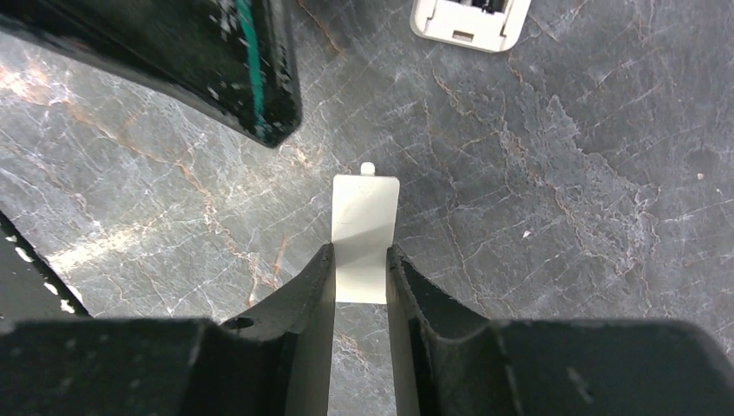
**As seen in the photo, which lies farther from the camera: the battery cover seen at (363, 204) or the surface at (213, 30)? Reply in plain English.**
Depth comparison of the battery cover seen at (363, 204) and the surface at (213, 30): the farther is the battery cover seen at (363, 204).

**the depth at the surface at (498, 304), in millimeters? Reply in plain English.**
In camera coordinates, the surface at (498, 304) has a depth of 189 mm.

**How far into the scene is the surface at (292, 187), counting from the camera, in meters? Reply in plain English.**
From the lens, the surface at (292, 187) is about 0.165 m away.

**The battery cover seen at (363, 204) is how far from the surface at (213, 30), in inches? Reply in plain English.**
A straight line from the surface at (213, 30) to the battery cover seen at (363, 204) would be 3.1 in long.

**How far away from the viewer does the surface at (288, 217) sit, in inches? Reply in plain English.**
Measured from the camera, the surface at (288, 217) is 6.8 in away.

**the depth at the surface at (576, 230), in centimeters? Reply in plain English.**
Relative to the camera, the surface at (576, 230) sits at a depth of 17.1 cm.

